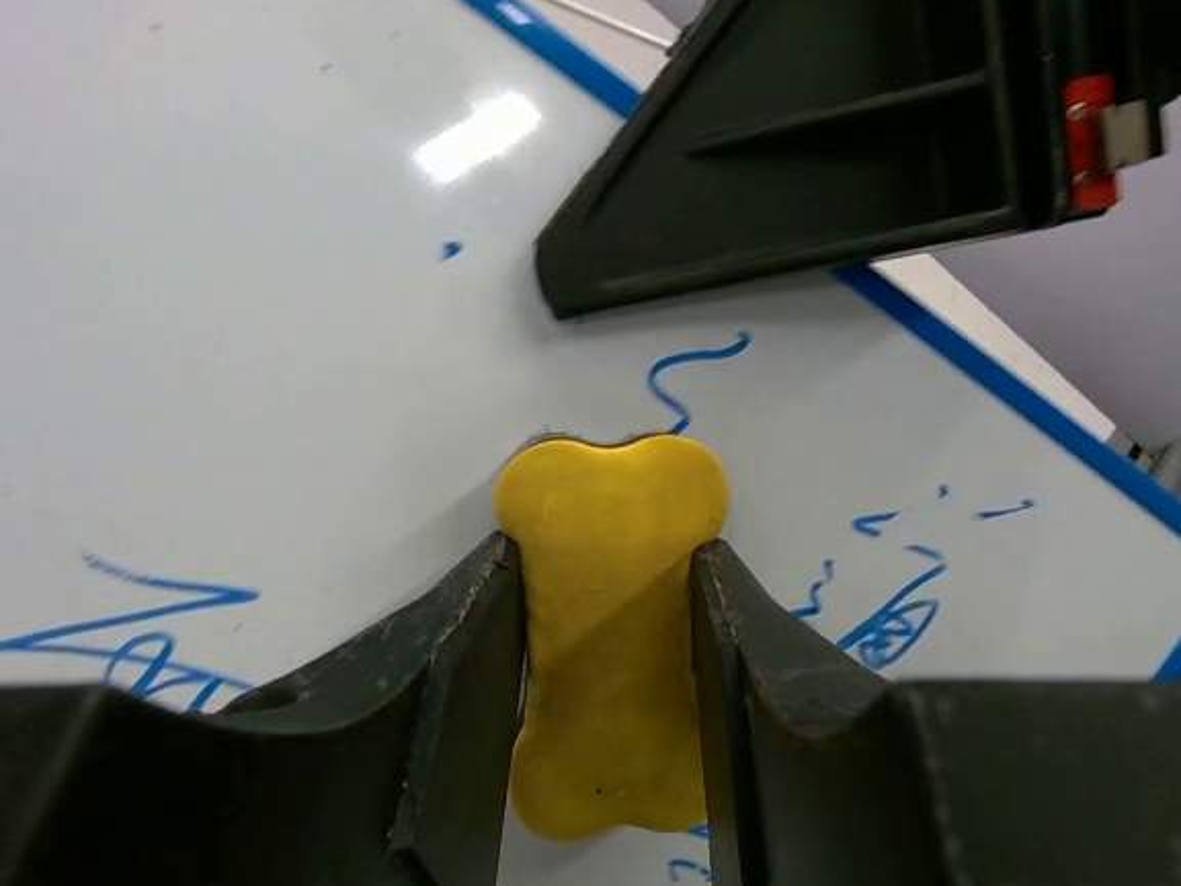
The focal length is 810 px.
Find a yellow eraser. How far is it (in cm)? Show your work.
Position in the image: (603, 521)
Edge pixels: (610, 447), (626, 822)
Size in pixels = sqrt((626 - 610)**2 + (822 - 447)**2) = 375 px
Actual size ~ 6.6 cm
Depth = focal length * actual size / size in pixels = 810 * 6.6 / 375 = 14.3 cm
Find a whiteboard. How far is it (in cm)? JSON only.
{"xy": [283, 347], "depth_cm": 14.2}
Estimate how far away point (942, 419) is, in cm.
15.5
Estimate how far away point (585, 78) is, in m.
0.14
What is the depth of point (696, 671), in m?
0.14
